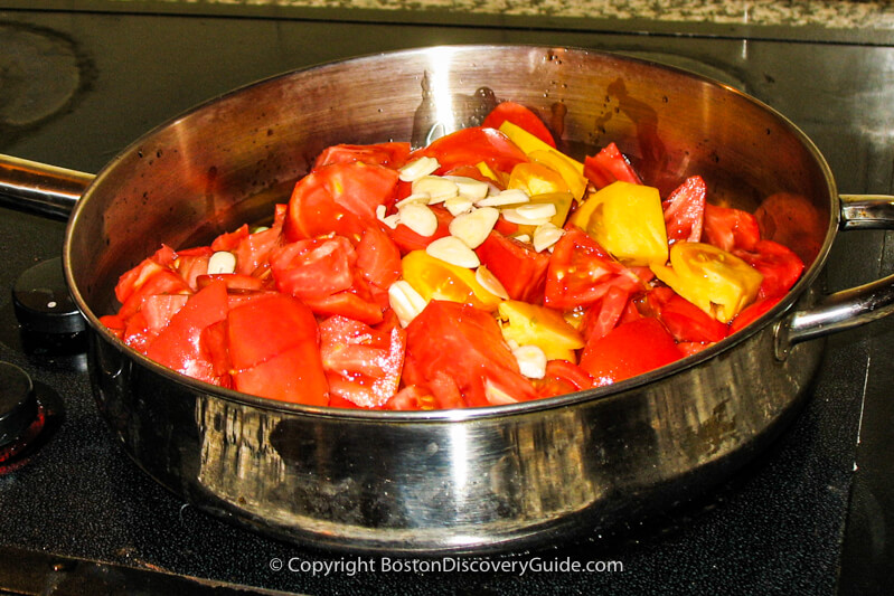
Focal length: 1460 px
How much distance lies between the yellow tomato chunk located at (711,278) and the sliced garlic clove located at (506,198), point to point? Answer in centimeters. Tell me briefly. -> I get 9.2 cm.
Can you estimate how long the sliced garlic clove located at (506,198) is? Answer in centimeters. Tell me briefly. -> I'd put the sliced garlic clove located at (506,198) at 2.1 cm.
